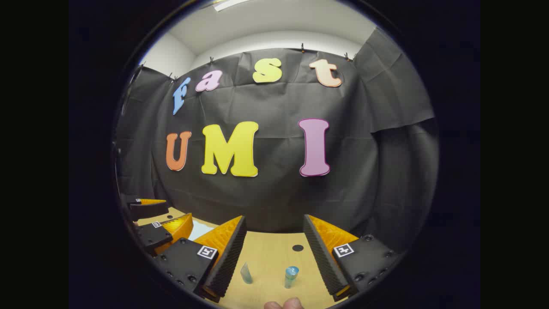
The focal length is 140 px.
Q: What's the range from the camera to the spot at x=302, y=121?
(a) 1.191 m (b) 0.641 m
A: (b) 0.641 m
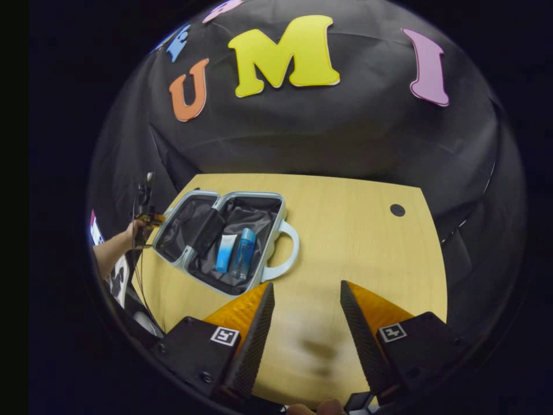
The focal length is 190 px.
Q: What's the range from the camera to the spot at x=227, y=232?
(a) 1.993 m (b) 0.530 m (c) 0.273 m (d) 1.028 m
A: (b) 0.530 m
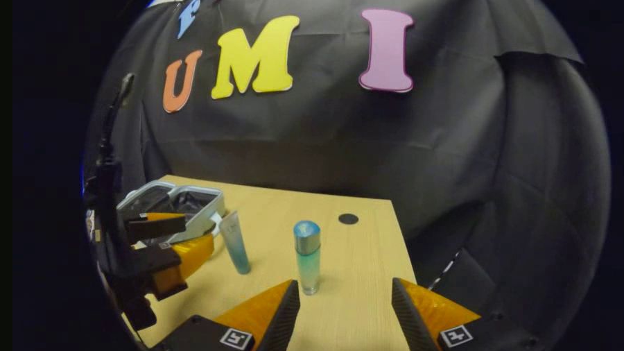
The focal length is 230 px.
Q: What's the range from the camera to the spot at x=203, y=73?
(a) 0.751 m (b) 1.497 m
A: (a) 0.751 m
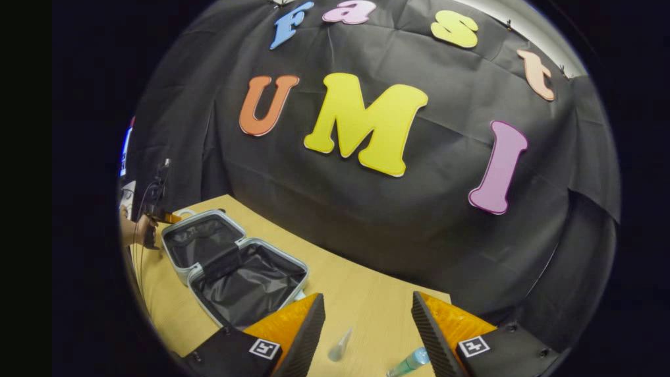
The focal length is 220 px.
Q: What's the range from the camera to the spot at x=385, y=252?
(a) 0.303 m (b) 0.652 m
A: (b) 0.652 m
